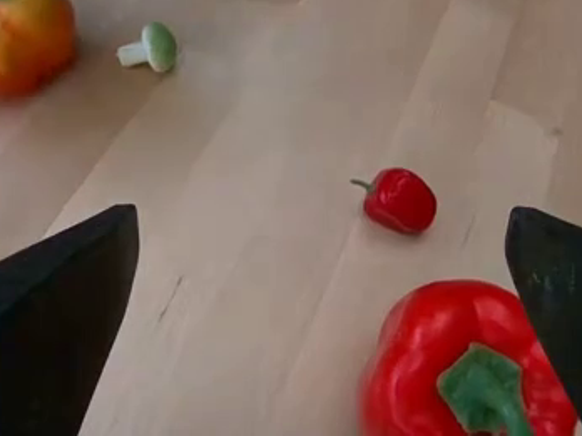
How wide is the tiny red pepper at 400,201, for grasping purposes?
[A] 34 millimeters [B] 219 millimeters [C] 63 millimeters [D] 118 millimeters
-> A
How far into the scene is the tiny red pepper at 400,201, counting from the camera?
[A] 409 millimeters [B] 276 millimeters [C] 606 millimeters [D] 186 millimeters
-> B
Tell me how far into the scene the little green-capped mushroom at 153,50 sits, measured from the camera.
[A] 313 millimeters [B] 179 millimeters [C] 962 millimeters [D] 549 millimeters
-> A
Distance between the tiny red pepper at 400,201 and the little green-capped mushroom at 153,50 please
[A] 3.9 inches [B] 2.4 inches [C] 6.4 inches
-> C
